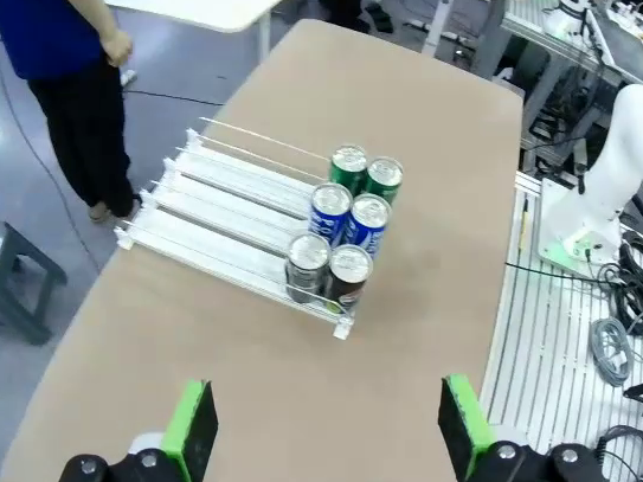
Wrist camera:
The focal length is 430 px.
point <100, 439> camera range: 482 millimeters
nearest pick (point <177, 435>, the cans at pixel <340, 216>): point <177, 435>
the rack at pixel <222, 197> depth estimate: 687 millimeters
